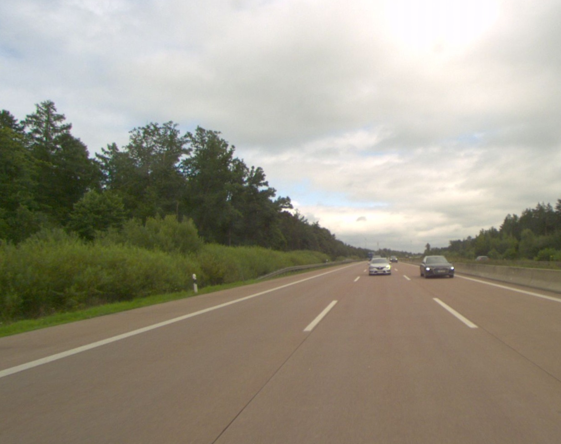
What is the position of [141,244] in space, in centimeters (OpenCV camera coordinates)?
(-939, 177, 3311)

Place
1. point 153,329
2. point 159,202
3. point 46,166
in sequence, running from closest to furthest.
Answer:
point 153,329 < point 159,202 < point 46,166

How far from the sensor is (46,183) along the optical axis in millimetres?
86080

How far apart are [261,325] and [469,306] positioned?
6.27 metres

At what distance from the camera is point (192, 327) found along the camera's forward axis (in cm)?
1093

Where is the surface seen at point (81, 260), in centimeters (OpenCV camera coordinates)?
(-819, 178, 2048)

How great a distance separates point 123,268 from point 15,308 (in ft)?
18.5

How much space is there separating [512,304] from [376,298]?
212 inches

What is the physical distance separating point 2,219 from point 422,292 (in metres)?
51.4

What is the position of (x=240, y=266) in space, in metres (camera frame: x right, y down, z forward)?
(-2.70, 3.62, 34.61)

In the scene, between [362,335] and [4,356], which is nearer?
[362,335]

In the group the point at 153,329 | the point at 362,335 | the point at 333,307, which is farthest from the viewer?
the point at 333,307

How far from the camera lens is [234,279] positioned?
109 feet

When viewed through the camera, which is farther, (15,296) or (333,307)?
(15,296)

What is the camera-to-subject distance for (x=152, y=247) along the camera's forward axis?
33.2 metres

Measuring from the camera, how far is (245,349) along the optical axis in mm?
8008

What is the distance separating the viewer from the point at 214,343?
876 cm

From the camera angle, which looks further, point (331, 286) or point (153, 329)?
point (331, 286)

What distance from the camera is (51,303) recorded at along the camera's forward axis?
19213mm

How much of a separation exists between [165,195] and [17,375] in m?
73.1

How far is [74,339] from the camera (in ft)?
34.3

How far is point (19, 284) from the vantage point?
58.7 ft

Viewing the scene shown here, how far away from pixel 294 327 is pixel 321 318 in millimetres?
1562
